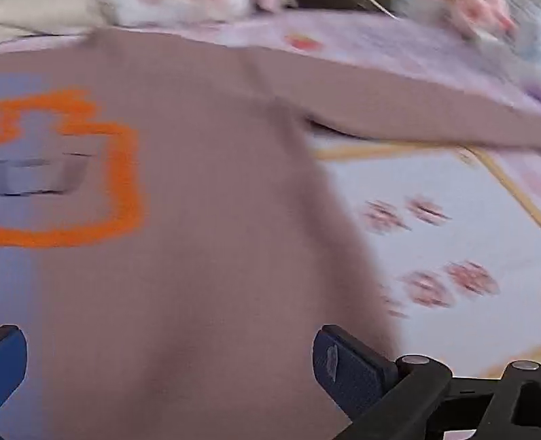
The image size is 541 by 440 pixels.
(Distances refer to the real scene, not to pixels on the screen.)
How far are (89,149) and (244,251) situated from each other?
13.6 cm

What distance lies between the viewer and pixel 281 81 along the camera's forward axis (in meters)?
0.43

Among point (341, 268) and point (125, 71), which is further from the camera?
point (125, 71)

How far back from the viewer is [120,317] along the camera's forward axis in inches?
9.05

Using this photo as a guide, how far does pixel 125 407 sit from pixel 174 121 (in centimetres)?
22.4

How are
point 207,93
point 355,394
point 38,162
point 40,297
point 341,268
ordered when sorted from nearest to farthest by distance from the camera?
1. point 355,394
2. point 40,297
3. point 341,268
4. point 38,162
5. point 207,93

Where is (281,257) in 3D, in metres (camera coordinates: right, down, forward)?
(0.006, 0.020, 0.273)

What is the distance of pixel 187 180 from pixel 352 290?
12.3cm

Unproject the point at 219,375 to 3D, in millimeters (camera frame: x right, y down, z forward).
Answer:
(-21, 68, 216)

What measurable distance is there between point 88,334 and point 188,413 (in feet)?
0.20

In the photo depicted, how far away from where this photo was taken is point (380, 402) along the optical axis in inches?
3.13

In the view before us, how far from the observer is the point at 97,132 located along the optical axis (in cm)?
34.1

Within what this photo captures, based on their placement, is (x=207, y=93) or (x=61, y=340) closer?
(x=61, y=340)

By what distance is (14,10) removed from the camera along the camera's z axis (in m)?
0.47

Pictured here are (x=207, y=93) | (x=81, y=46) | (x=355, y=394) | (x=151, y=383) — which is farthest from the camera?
(x=81, y=46)

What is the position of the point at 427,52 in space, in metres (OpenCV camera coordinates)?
(0.194, -0.195, 0.565)

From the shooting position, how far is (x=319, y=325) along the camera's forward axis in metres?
0.24

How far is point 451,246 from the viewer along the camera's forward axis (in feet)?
1.03

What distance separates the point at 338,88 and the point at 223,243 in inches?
8.75

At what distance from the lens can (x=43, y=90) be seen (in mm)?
376

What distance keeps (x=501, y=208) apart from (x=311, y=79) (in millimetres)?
199

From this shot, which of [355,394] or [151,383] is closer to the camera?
[355,394]

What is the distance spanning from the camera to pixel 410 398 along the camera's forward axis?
8.1cm
